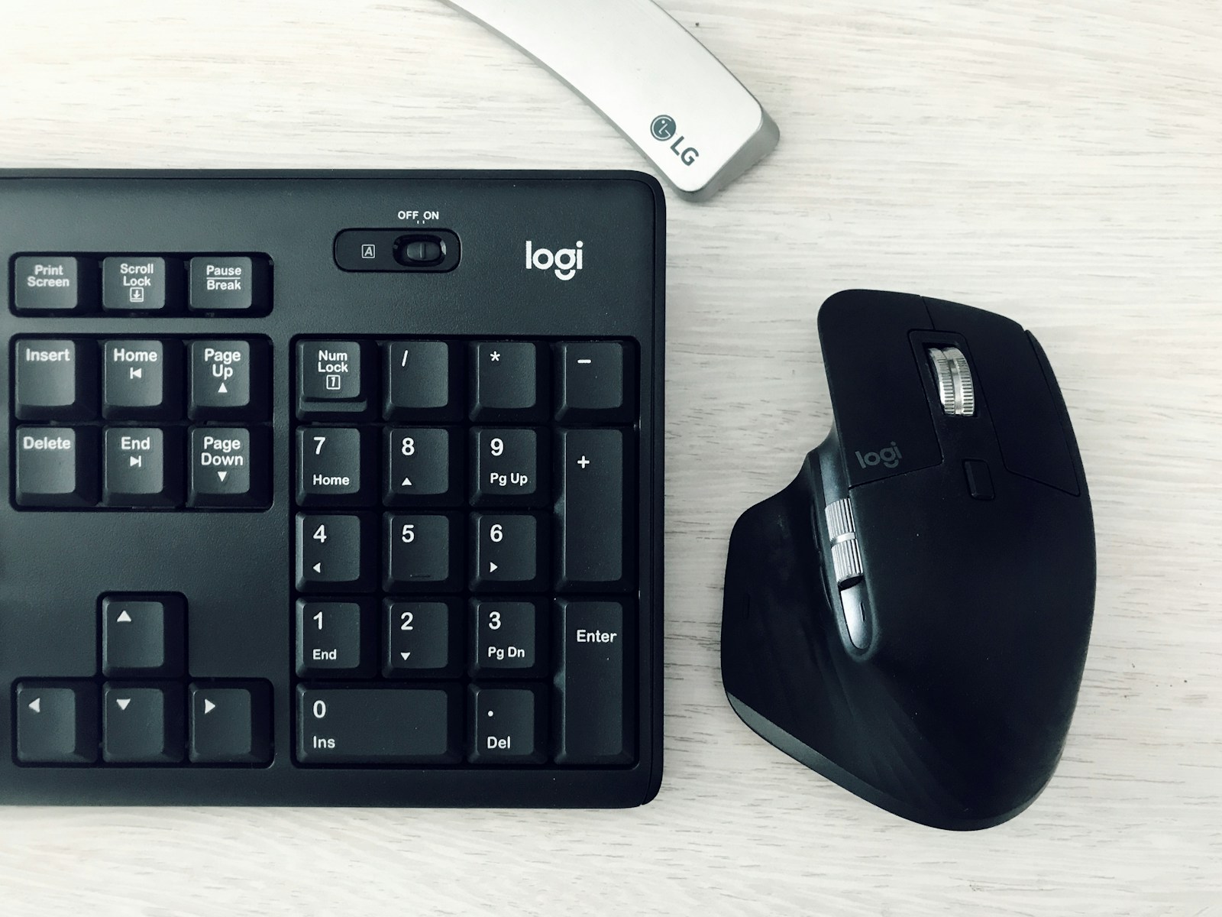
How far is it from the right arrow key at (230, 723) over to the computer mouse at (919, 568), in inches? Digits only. 6.0
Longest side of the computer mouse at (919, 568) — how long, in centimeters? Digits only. 11.3
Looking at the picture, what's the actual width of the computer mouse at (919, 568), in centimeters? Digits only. 8.0
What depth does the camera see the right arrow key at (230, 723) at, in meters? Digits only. 0.268
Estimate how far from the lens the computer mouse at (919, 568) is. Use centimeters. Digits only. 26.2
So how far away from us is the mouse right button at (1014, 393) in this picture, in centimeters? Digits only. 28.0
